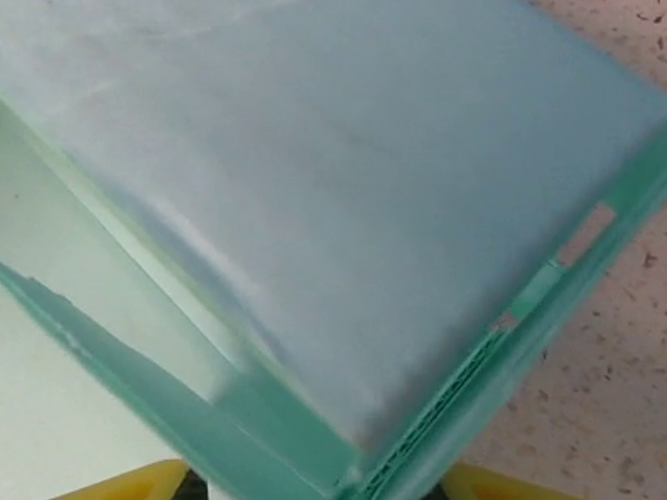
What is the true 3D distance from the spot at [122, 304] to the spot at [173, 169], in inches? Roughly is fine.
From the spot at [122, 304] to the spot at [173, 169] it is 4 in.
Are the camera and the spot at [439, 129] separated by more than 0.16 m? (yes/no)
no
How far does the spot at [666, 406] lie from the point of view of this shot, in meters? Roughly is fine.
The distance between the lens and the spot at [666, 406] is 0.14 m.
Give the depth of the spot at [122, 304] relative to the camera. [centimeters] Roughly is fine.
The estimated depth of the spot at [122, 304] from the camera is 16 cm.
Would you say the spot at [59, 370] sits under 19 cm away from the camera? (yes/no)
yes
